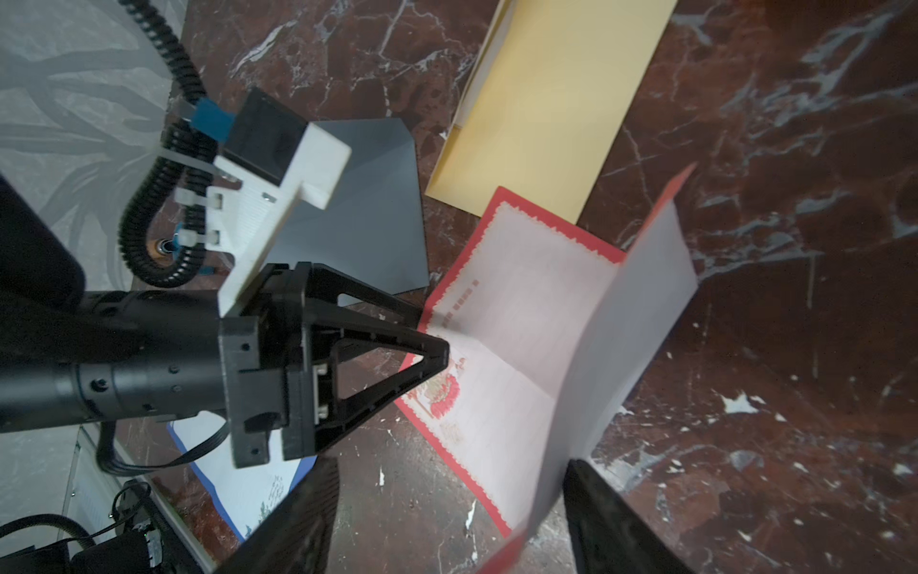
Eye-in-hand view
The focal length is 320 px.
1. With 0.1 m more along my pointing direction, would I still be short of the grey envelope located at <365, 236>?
Yes
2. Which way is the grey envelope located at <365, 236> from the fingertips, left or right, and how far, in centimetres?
Left: 7.3 cm
